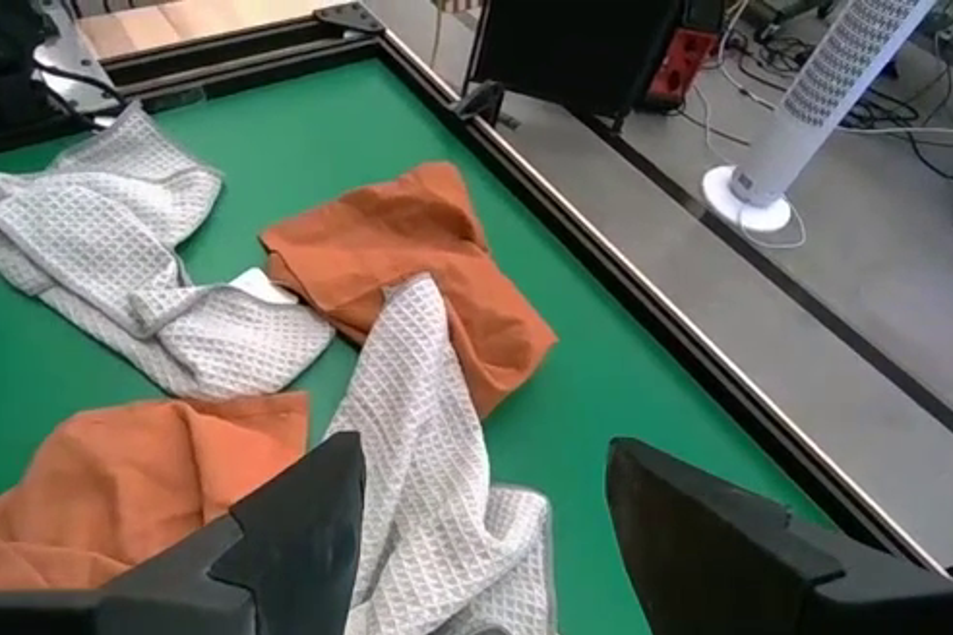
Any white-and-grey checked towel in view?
yes
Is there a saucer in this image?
no
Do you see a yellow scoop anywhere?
no
